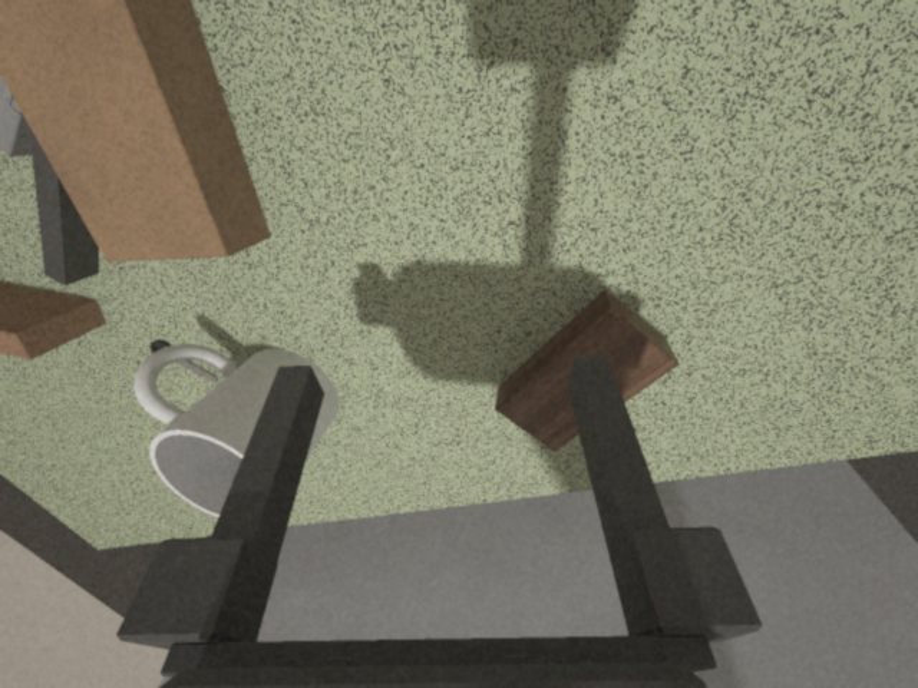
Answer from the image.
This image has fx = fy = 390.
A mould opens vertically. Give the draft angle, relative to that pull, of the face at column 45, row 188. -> 90°
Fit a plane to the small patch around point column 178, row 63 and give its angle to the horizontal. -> 90°
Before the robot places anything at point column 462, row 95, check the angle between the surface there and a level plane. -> 0°
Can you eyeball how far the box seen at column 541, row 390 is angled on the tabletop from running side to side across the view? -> 54°
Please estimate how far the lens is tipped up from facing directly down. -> 33°
